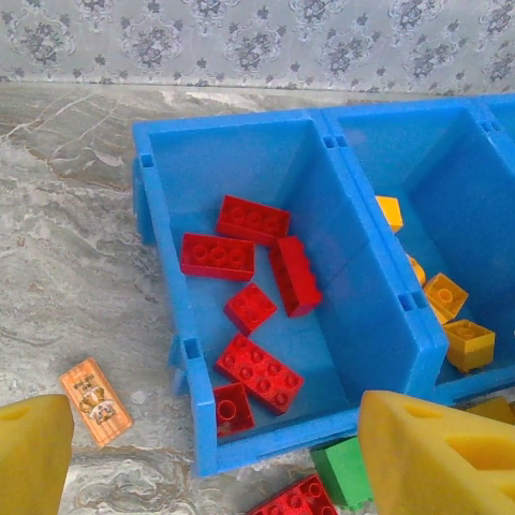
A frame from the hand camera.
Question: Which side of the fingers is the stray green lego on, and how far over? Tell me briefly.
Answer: For the stray green lego: 9.0 centimetres to the right.

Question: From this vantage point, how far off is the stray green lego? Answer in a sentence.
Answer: The camera is 29.5 centimetres from the stray green lego.

